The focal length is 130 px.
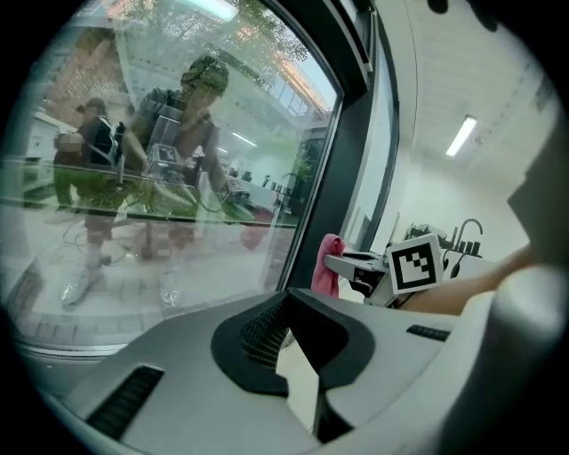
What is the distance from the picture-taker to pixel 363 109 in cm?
28.0

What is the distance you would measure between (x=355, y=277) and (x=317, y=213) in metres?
0.207

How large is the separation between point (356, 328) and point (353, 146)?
393mm

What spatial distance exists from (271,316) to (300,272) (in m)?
0.328

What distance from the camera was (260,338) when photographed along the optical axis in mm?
67

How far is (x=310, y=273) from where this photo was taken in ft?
1.223

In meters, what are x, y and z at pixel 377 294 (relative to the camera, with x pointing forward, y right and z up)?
(0.156, 0.129, -0.100)

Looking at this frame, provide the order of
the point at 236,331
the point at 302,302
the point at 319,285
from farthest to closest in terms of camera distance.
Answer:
the point at 319,285 > the point at 302,302 > the point at 236,331

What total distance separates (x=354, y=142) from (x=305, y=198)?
8.16 inches

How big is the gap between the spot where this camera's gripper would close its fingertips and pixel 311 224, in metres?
0.277

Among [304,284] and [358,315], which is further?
[304,284]

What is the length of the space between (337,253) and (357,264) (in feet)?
0.179

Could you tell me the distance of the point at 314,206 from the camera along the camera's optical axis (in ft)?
1.216

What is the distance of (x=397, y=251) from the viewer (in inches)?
5.42

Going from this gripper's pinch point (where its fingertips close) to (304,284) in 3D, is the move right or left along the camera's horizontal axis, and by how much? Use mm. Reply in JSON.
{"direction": "right", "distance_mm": 47}

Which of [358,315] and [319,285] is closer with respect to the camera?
[358,315]

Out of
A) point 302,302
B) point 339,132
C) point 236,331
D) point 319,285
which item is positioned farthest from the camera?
point 339,132

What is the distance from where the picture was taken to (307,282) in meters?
0.377

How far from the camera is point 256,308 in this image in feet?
0.241

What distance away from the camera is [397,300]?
14.7cm

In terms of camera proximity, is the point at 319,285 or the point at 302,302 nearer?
the point at 302,302

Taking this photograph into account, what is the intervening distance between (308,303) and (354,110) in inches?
18.93

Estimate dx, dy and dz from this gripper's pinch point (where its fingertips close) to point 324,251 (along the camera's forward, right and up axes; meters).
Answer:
(0.145, 0.067, 0.000)

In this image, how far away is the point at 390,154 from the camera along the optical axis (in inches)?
53.38

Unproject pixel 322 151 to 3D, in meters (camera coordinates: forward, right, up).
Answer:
(0.349, 0.103, 0.209)

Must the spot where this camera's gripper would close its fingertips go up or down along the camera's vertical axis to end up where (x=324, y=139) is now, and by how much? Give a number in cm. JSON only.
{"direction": "up", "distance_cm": 30.2}

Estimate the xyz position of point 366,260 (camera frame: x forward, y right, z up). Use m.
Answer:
(0.205, 0.138, -0.063)
